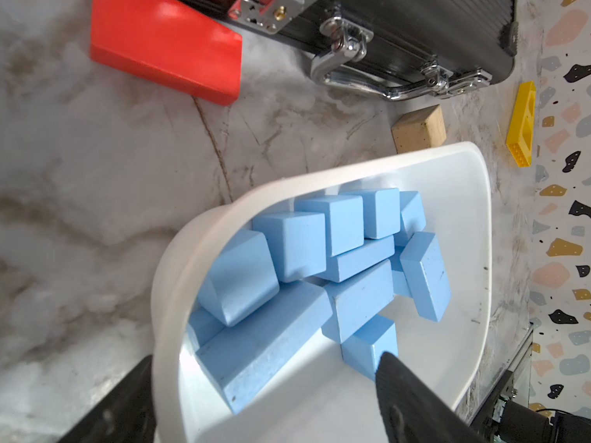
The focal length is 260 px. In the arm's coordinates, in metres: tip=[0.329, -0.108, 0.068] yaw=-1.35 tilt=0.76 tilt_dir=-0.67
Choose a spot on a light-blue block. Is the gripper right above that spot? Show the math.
Light-blue block: at (241, 359)
Where the gripper would land: (253, 351)
Error right in the image: about -0.004 m
Error up in the image: about -0.002 m
Image right, in the arm's axes = (cos(yaw), sin(yaw)) = (cos(-1.35), sin(-1.35)) = (0.219, -0.976)
Image up, in the arm's axes = (-sin(yaw), cos(yaw)) = (0.976, 0.219)
Move = error right * image right + error up * image up = -0.004 * (0.219, -0.976) + (-0.002) * (0.976, 0.219) = (-0.003, 0.003) m
Target = tip + move = (0.329, -0.108) + (-0.003, 0.003) = (0.326, -0.105) m
Distance to move = sqrt((-0.003)^2 + 0.003^2) = 0.004 m
Lined up (within 0.02 m)? 0.004 < 0.02, so yes
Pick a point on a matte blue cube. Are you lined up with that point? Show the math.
Matte blue cube: at (293, 231)
Where the gripper would land: (253, 351)
Error right in the image: about 0.027 m
Error up in the image: about 0.043 m
Image right, in the arm's axes = (cos(yaw), sin(yaw)) = (cos(-1.35), sin(-1.35)) = (0.219, -0.976)
Image up, in the arm's axes = (-sin(yaw), cos(yaw)) = (0.976, 0.219)
Move = error right * image right + error up * image up = 0.027 * (0.219, -0.976) + 0.043 * (0.976, 0.219) = (0.048, -0.017) m
Target = tip + move = (0.329, -0.108) + (0.048, -0.017) = (0.377, -0.125) m
Distance to move = sqrt(0.048^2 + (-0.017)^2) = 0.051 m
Lined up (within 0.02 m)? 0.051 >= 0.02, so no
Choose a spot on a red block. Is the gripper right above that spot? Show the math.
Red block: at (158, 40)
Where the gripper would land: (253, 351)
Error right in the image: about -0.028 m
Error up in the image: about 0.116 m
Image right, in the arm's axes = (cos(yaw), sin(yaw)) = (cos(-1.35), sin(-1.35)) = (0.219, -0.976)
Image up, in the arm's axes = (-sin(yaw), cos(yaw)) = (0.976, 0.219)
Move = error right * image right + error up * image up = -0.028 * (0.219, -0.976) + 0.116 * (0.976, 0.219) = (0.107, 0.053) m
Target = tip + move = (0.329, -0.108) + (0.107, 0.053) = (0.436, -0.055) m
Distance to move = sqrt(0.107^2 + 0.053^2) = 0.119 m
Lined up (within 0.02 m)? 0.119 >= 0.02, so no
